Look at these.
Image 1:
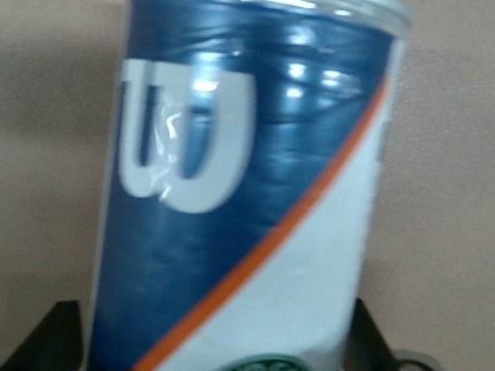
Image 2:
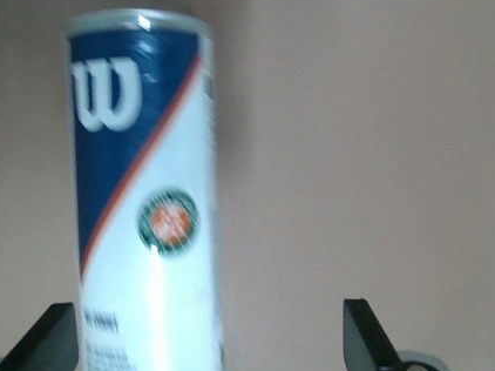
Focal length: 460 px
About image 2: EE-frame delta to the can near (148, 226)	left by 2.7 centimetres / up by 2.4 centimetres / forward by 2.4 centimetres
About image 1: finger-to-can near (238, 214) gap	8.7 centimetres
